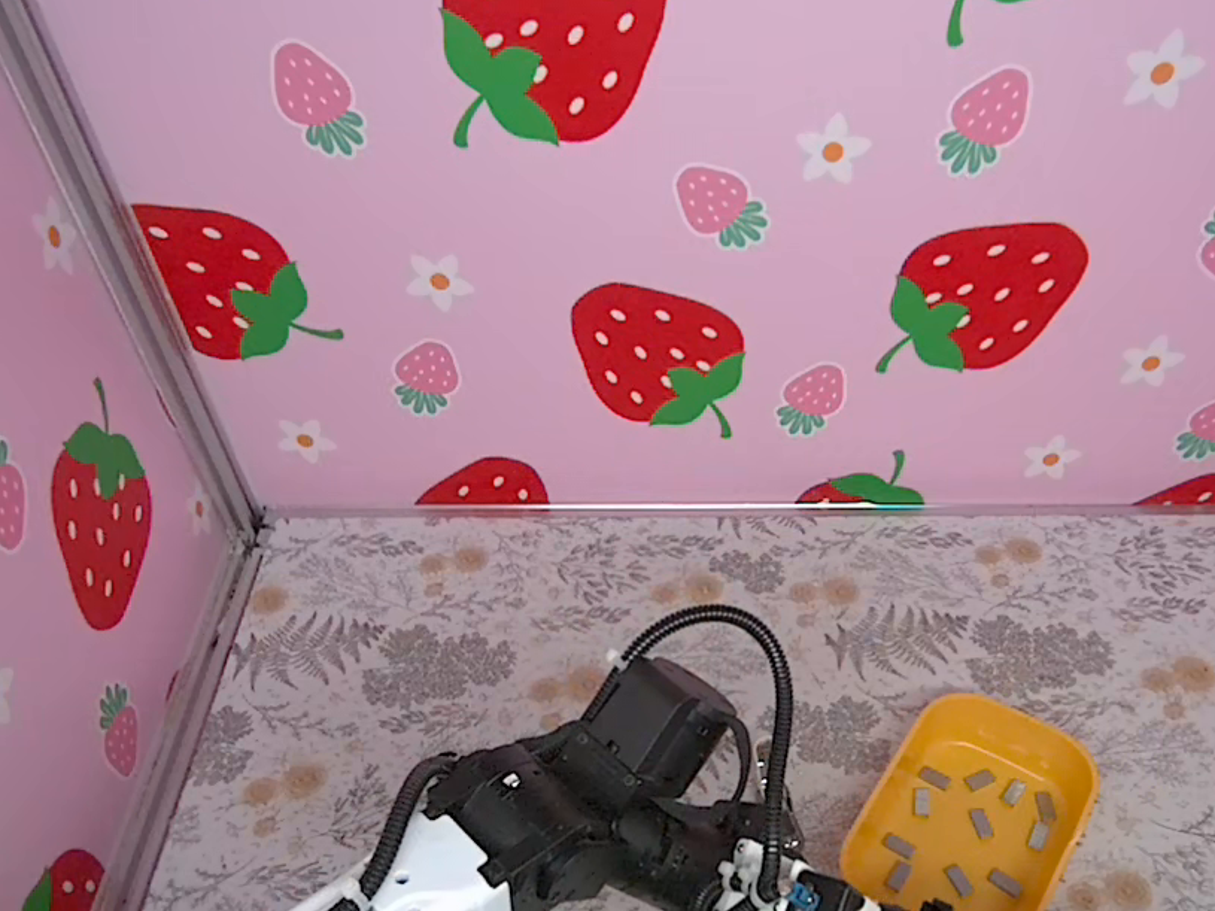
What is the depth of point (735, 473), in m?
1.237
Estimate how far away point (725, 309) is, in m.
1.079
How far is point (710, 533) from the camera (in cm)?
121.9
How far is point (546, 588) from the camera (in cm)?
117.8
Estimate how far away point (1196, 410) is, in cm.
118.0
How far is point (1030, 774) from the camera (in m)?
1.010
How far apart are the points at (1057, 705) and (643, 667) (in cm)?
62.9
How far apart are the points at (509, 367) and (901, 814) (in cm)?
60.2
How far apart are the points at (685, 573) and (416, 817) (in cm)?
69.1
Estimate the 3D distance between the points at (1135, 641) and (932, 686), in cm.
22.4
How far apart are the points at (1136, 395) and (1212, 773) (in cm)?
40.5
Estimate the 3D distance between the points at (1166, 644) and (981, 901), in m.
0.371
